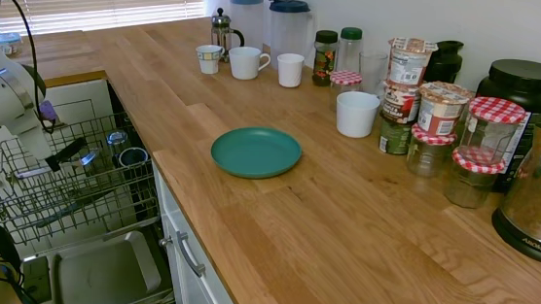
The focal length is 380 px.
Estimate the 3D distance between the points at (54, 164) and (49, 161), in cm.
2.0
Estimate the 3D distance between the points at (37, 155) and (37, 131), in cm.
5.9
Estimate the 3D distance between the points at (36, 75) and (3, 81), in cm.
6.4
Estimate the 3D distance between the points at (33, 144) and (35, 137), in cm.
1.7
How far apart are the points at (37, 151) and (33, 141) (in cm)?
2.6
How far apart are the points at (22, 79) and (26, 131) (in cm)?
14.4
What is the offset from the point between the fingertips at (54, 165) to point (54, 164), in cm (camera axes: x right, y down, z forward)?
0.8, -0.3, -1.0
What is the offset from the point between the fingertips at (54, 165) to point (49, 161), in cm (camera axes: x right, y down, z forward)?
0.2, -1.1, -2.8
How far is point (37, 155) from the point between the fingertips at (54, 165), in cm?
14.9
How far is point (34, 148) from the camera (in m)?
0.875
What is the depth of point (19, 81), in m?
0.768
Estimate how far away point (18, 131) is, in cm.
84.7
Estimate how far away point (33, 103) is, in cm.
80.1
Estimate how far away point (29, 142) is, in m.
0.864
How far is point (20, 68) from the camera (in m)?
0.780
